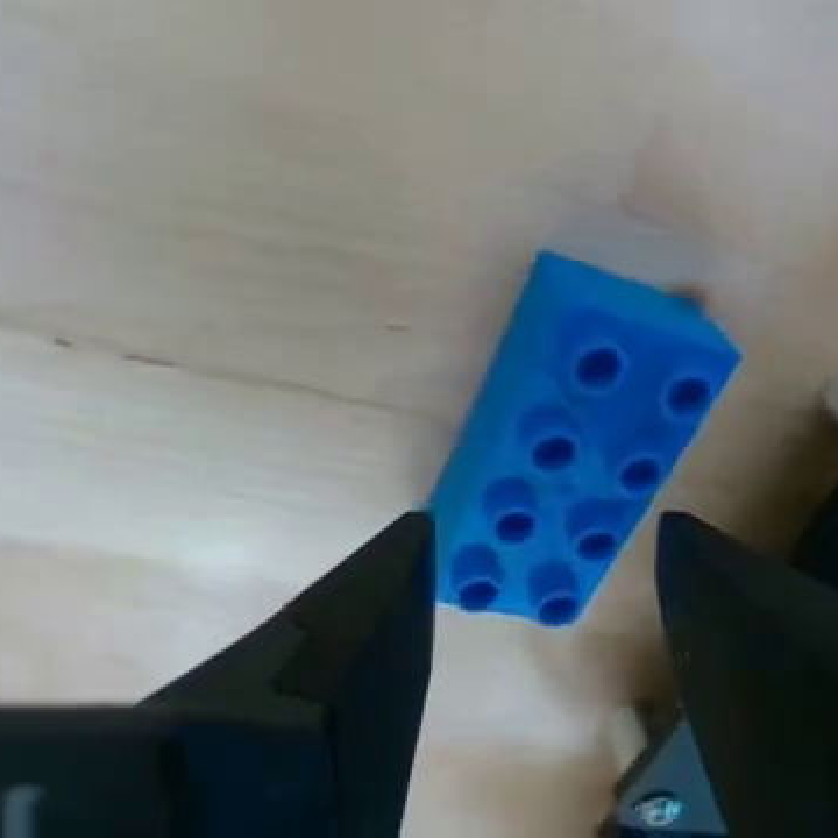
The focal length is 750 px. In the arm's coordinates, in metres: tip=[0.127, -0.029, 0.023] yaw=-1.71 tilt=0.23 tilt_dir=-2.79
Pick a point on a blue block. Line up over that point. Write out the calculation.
Blue block: at (583, 476)
Going straight down, the gripper lands at: (545, 473)
Offset right in the picture ≈ 0.006 m
Offset up in the picture ≈ -0.002 m
Picture right, in the arm's axes = (cos(yaw), sin(yaw)) = (cos(-1.71), sin(-1.71)) = (-0.139, -0.990)
Picture up, in the arm's axes = (-sin(yaw), cos(yaw)) = (0.990, -0.139)
Move = offset right * picture right + offset up * picture up = 0.006 * (-0.139, -0.990) + (-0.002) * (0.990, -0.139) = (-0.003, -0.006) m
Target = tip + move = (0.127, -0.029) + (-0.003, -0.006) = (0.124, -0.035) m
Length of the move = sqrt((-0.003)^2 + (-0.006)^2) = 0.007 m
Lined up already (within 0.02 m)? 0.007 < 0.02, so yes
